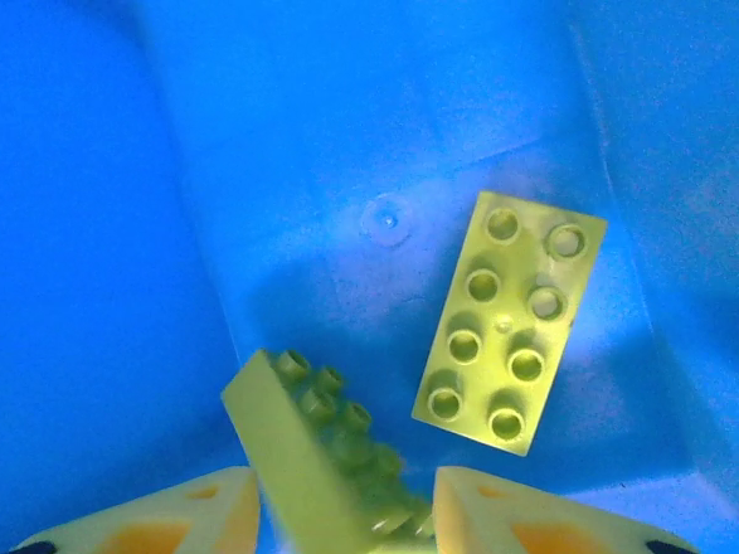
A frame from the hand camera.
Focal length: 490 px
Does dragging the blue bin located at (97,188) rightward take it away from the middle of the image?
no
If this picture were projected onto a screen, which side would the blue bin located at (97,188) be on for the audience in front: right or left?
left
